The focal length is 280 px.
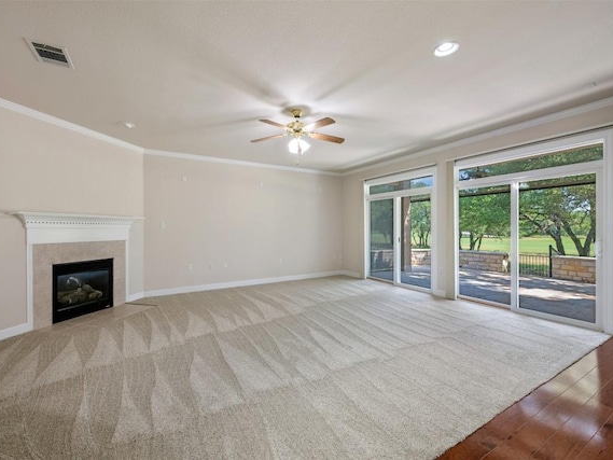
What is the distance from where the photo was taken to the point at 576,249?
4.00 m

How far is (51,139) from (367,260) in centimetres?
652

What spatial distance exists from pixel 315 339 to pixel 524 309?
3.35m

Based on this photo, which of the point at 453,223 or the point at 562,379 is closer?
the point at 562,379

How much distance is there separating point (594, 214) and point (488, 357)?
255 centimetres

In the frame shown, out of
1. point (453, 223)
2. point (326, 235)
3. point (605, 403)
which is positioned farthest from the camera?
point (326, 235)

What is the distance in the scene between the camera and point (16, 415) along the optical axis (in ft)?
6.35

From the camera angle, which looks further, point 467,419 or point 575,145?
point 575,145

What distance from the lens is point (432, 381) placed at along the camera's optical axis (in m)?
2.48

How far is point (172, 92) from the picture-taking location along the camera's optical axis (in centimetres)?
309

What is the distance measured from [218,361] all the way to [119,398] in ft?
2.82

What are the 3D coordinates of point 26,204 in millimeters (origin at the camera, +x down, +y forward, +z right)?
(-333, 3509, -3619)

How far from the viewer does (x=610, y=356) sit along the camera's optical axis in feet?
9.91

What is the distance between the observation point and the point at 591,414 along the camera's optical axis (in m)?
2.12

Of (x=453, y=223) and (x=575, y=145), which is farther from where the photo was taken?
(x=453, y=223)

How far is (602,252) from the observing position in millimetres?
3679

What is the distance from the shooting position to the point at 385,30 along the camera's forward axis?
220cm

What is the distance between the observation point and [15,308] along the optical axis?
340 centimetres

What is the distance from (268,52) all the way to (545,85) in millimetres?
2994

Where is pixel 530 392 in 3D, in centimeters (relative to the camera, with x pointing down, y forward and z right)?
(133, 236, 182)

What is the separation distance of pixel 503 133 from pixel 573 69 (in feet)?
5.64

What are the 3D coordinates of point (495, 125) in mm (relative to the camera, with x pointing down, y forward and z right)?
(-1572, 4340, 2824)

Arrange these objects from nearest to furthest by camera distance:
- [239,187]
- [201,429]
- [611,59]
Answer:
[201,429] → [611,59] → [239,187]
